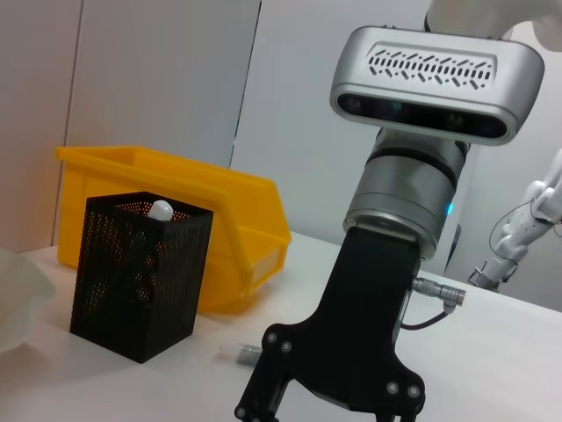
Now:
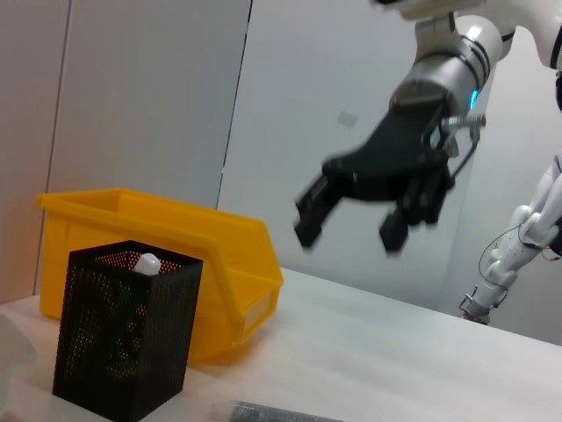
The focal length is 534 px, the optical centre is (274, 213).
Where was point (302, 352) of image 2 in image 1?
[307, 306]
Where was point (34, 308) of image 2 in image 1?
[52, 257]
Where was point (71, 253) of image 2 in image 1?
[89, 199]
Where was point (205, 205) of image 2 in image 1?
[217, 168]
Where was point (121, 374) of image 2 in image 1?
[135, 313]
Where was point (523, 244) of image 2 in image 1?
[535, 219]
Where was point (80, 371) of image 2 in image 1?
[96, 310]
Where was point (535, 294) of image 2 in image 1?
[545, 269]
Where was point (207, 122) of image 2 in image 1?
[221, 85]
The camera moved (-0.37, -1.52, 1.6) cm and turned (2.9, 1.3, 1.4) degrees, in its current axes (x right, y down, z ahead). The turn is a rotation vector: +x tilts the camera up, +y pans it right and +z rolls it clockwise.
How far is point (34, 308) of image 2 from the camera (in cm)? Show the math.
Same point in image 1: (52, 257)
Lens distortion: small
Without the rotation = (52, 257) rotated by (-2.9, -1.3, -1.4) degrees = (38, 291)
Disparity in y = 291 - 308 = -17 px
Pixels from centre = 291 - 213 = 78 px
Depth = (focal length * move down - pixels from centre * move ahead) / disparity = (534 * (-1.52) - 78 * 1.6) / (-17) = (-811.68 - 124.8) / (-17) = -936.48 / (-17) = 55.1 cm
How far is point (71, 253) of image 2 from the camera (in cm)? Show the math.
Same point in image 1: (89, 199)
Lens distortion: small
Without the rotation = (89, 199) rotated by (-2.9, -1.3, -1.4) degrees = (75, 231)
Disparity in y = 231 - 253 = -22 px
Pixels from centre = 231 - 213 = 18 px
Depth = (focal length * move down - pixels from centre * move ahead) / disparity = (534 * (-1.52) - 18 * 1.6) / (-22) = (-811.68 - 28.8) / (-22) = -840.48 / (-22) = 38.2 cm
